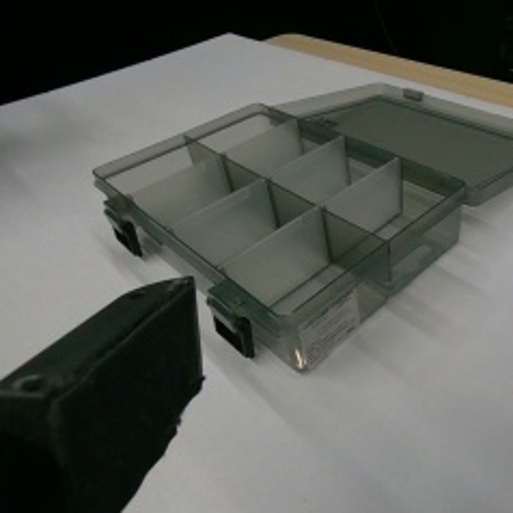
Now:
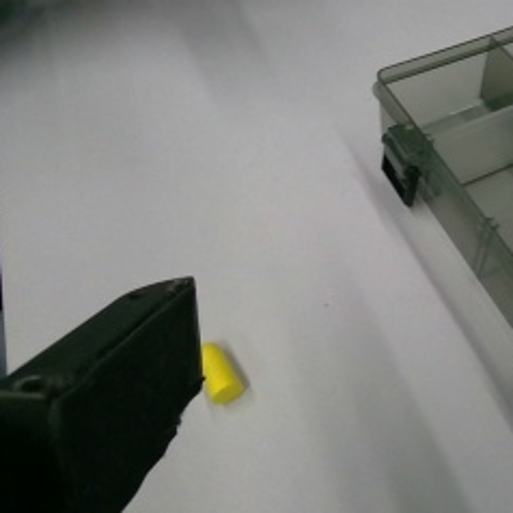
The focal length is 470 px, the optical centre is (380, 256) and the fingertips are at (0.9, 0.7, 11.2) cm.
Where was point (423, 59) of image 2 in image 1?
[131, 156]
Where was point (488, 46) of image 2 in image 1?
[184, 142]
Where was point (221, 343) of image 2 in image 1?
out of view
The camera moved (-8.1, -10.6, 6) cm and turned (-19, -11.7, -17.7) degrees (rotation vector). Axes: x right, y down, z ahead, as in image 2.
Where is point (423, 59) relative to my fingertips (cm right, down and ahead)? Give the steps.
Match in image 1: (131, 156)
Lens distortion: small
With the camera's turn undone = (131, 156) rotated by (19, 11.7, 17.7) degrees = (283, -75)
Disparity in x = 283 - 423 = -140 px
Pixels from centre = 283 - 380 = -97 px
Depth = (focal length * move right - pixels from centre * move ahead) / disparity = (470 * (-8.1) - (-97) * 6) / (-140) = (-3807 - (-582)) / (-140) = -3225 / (-140) = 23.0 cm
Right of the camera = (x - centre x) * depth / focal length = (423 - 380) * 23.0 / 470 = 2.1 cm
Down from the camera = (y - centre y) * depth / focal length = (59 - 256) * 23.0 / 470 = -9.6 cm
From the fingertips = (right, down, depth) - fingertips = (2.1, -9.6, 23.0) - (0.9, 0.7, 11.2) = (1.2, -10.3, 11.8) cm
Between the fingers? no
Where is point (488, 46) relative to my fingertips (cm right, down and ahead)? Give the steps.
Match in image 1: (184, 142)
Lens distortion: small
With the camera's turn undone = (184, 142) rotated by (19, 11.7, 17.7) degrees = (339, -79)
Disparity in x = 339 - 488 = -149 px
Pixels from centre = 339 - 380 = -41 px
Depth = (focal length * move right - pixels from centre * move ahead) / disparity = (470 * (-8.1) - (-41) * 6) / (-149) = (-3807 - (-246)) / (-149) = -3561 / (-149) = 23.9 cm
Right of the camera = (x - centre x) * depth / focal length = (488 - 380) * 23.9 / 470 = 5.5 cm
Down from the camera = (y - centre y) * depth / focal length = (46 - 256) * 23.9 / 470 = -10.7 cm
From the fingertips = (right, down, depth) - fingertips = (5.5, -10.7, 23.9) - (0.9, 0.7, 11.2) = (4.6, -11.4, 12.7) cm
Between the fingers? no
